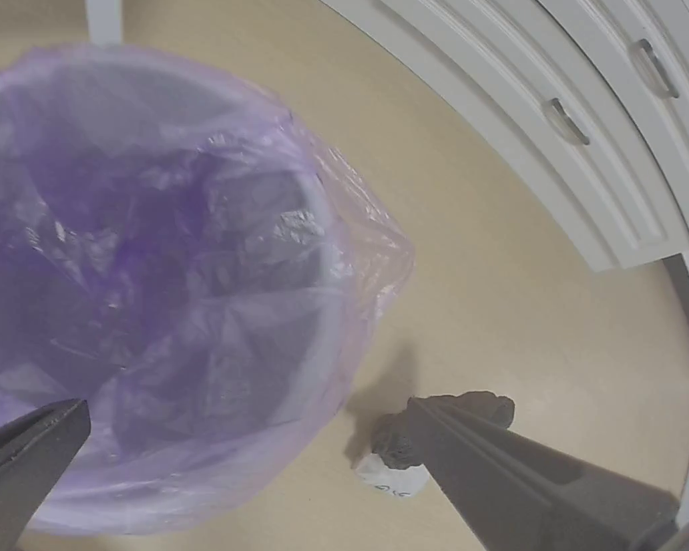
### So how much further back is the point at column 475, row 91 than the point at column 229, row 89, then?
Options: 266 millimeters | 780 millimeters | 456 millimeters | 156 millimeters
456 millimeters

### Give me the range from the camera to the point at column 367, row 69.
Options: 571 millimeters | 303 millimeters | 160 millimeters
571 millimeters

### Which one is farther, camera-wise: the point at column 407, row 93 or the point at column 97, row 106?
Options: the point at column 407, row 93 | the point at column 97, row 106
the point at column 407, row 93

### I want to know how far the point at column 484, row 47 is from the camera.
Options: 524 millimeters | 288 millimeters
524 millimeters

### Estimate depth: the point at column 346, row 286.
Options: 166 millimeters | 301 millimeters
166 millimeters

